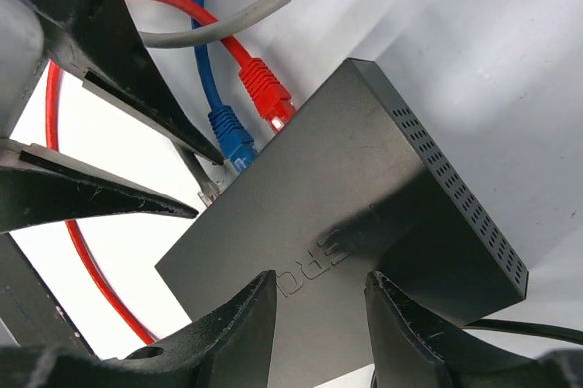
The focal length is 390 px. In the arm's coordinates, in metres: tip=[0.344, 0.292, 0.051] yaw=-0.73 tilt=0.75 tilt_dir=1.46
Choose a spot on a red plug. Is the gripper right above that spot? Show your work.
Red plug: at (270, 97)
Where the gripper would land: (333, 269)
Offset right in the image ≈ -0.031 m
Offset up in the image ≈ 0.066 m
Image right, in the arm's axes = (cos(yaw), sin(yaw)) = (cos(-0.73), sin(-0.73)) = (0.745, -0.667)
Image up, in the arm's axes = (-sin(yaw), cos(yaw)) = (0.667, 0.745)
Move = offset right × image right + offset up × image up = -0.031 × (0.745, -0.667) + 0.066 × (0.667, 0.745) = (0.021, 0.070) m
New position = tip + move = (0.344, 0.292) + (0.021, 0.070) = (0.365, 0.362) m
Length of the move = √(0.021² + 0.070²) = 0.073 m
Lined up (within 0.02 m)? 0.073 ≥ 0.02, so no
